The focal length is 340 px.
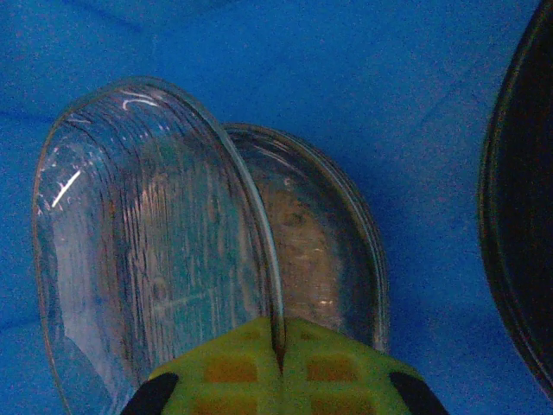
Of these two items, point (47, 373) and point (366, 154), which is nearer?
point (366, 154)

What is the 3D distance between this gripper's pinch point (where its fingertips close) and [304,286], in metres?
0.027

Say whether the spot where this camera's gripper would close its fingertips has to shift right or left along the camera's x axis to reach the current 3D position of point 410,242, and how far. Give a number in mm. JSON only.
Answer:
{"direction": "right", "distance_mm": 49}

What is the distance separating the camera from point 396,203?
0.130m

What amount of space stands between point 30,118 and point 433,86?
0.562ft

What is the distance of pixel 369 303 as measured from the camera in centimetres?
11.5

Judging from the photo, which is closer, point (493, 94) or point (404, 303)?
point (493, 94)

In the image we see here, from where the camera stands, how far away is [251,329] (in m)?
0.082

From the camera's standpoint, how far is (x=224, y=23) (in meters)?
0.168

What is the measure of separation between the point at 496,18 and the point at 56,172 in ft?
0.603

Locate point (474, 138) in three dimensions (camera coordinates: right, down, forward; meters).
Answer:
(0.067, -0.025, 0.114)

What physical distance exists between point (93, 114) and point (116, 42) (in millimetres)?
66

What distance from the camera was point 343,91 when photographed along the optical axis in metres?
0.139

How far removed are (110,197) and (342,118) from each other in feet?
0.350

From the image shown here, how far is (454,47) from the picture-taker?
11.6cm

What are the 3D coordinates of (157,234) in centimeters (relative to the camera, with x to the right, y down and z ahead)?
(-5.0, 1.0, 14.0)

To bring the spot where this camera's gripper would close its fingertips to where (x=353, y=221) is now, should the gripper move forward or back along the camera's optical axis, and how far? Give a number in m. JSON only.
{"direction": "forward", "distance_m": 0.020}

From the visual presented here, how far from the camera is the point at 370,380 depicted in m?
0.060

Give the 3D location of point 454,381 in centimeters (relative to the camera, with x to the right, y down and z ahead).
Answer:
(6.5, 6.3, 12.3)

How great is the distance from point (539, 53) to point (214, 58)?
0.144 metres

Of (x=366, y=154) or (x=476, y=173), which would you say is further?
(x=366, y=154)

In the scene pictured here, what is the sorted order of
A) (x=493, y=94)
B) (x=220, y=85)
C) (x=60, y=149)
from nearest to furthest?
(x=493, y=94) → (x=60, y=149) → (x=220, y=85)

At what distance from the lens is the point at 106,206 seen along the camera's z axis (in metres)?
0.151

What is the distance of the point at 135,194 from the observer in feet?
0.463

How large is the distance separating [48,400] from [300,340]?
15.7cm

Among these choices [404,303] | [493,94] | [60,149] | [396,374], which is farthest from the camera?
[60,149]

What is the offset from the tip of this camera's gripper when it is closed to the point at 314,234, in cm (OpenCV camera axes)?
(1.1, -2.6, 2.4)
